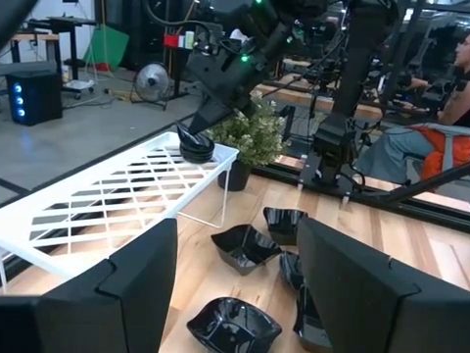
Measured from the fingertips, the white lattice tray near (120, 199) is 27.9 centimeters away.
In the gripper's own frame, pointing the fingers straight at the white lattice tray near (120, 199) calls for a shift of 11.4 centimeters left and 9.0 centimeters down.
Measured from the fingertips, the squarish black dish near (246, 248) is 40.4 centimeters away.
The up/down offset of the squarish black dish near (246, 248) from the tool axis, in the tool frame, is 21.7 centimeters down.
